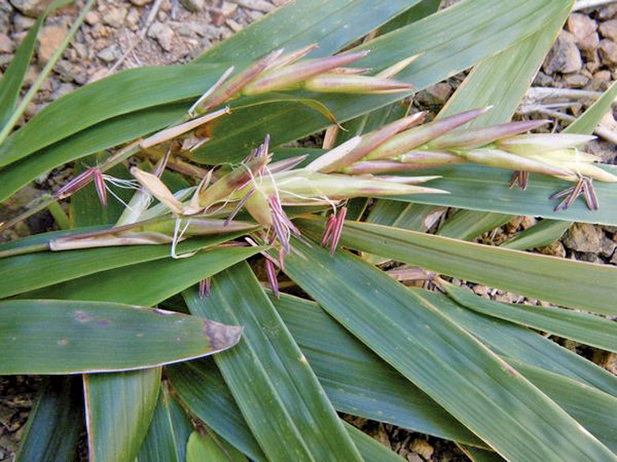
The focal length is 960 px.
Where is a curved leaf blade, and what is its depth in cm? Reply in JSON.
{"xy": [145, 278], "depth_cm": 19.5}
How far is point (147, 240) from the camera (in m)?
0.192
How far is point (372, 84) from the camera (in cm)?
19.3
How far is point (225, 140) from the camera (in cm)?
21.8
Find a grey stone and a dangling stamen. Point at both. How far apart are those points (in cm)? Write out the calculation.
Grey stone: at (563, 55), depth ~ 25.5 cm
Dangling stamen: at (282, 223), depth ~ 18.2 cm
Gap in the image plane ~ 8.5 cm
Depth gap = 25.5 - 18.2 = 7.3 cm
Distance = sqrt(gap in the image plane**2 + depth gap**2) = sqrt(8.5**2 + 7.3**2) = 11.2 cm
